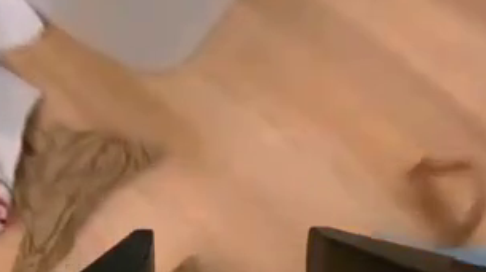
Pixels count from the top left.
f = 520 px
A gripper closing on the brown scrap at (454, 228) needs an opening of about five centimetres.
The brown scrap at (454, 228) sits thirty-three centimetres from the camera.
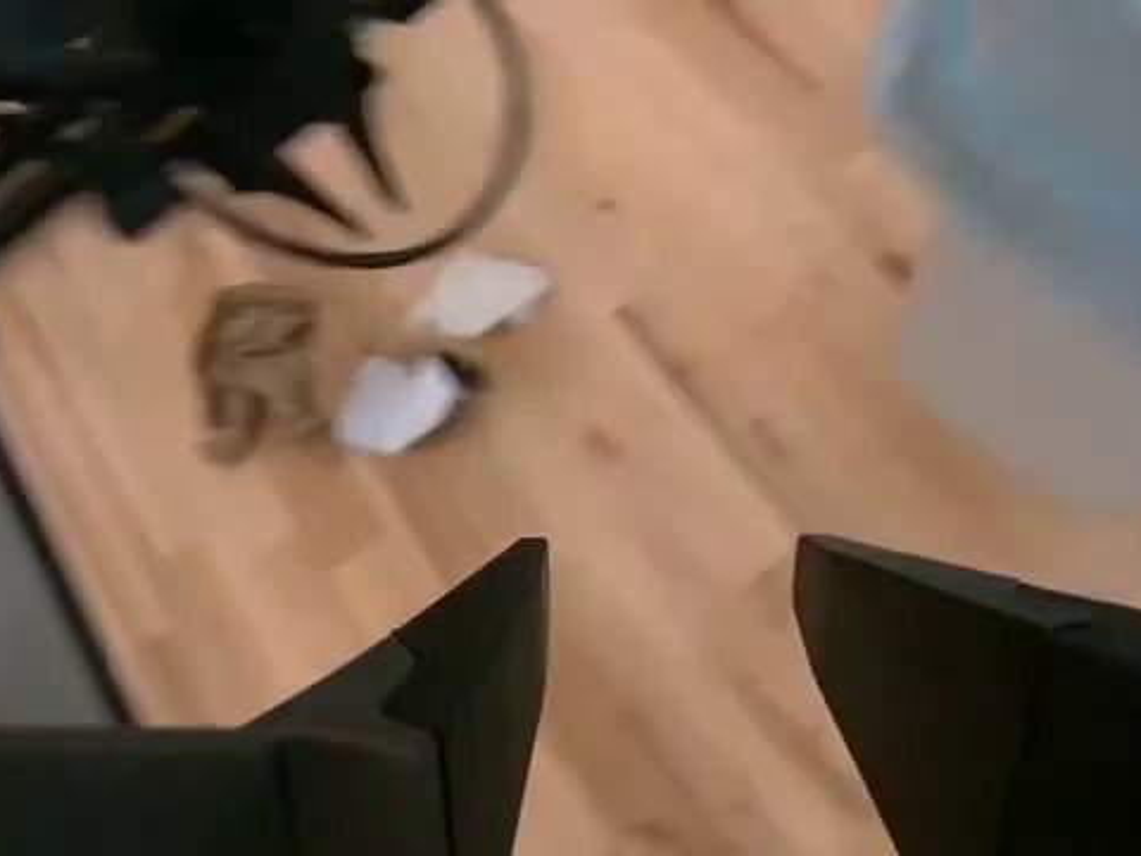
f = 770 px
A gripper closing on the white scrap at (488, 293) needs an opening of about seven centimetres.
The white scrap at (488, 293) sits forty-four centimetres from the camera.
